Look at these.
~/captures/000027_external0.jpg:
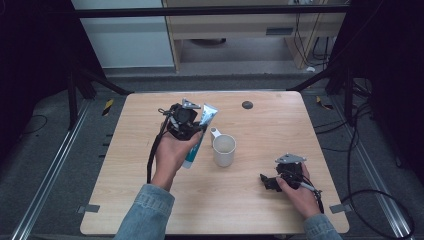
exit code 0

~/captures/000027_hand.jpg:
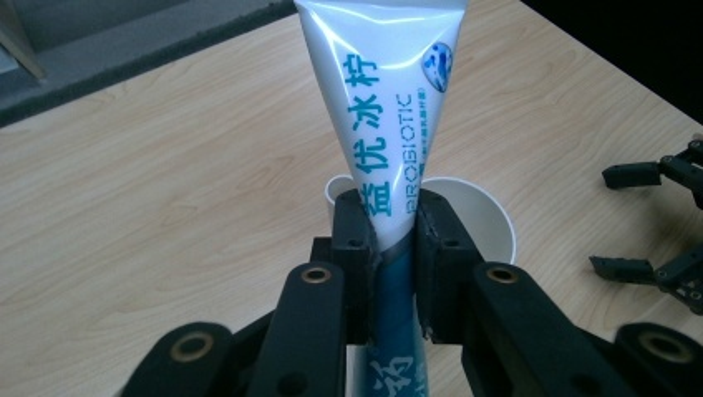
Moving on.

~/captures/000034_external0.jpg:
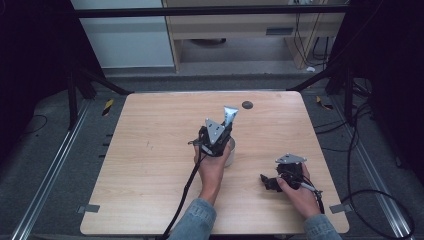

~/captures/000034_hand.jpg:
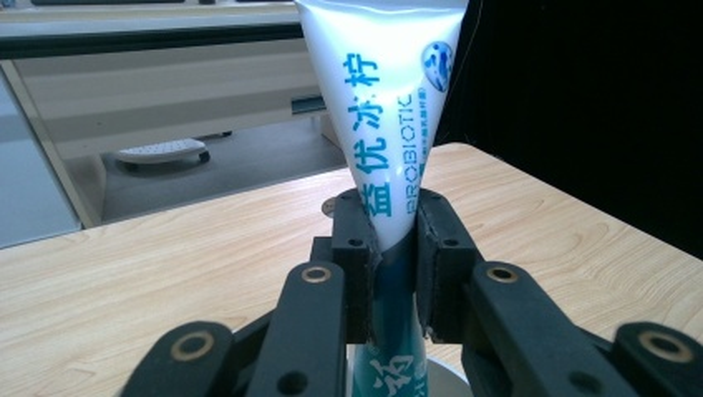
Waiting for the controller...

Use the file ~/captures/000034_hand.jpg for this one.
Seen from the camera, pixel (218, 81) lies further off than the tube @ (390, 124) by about 1179 mm.
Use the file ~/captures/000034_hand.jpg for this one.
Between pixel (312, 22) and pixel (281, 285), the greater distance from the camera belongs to pixel (281, 285).
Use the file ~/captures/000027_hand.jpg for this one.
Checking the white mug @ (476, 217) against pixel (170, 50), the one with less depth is the white mug @ (476, 217).
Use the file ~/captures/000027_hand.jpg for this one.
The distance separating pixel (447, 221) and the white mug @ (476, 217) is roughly 158 mm.
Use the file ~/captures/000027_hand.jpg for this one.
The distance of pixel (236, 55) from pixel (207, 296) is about 277 mm.
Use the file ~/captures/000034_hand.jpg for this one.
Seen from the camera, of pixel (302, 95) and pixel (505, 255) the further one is pixel (302, 95).
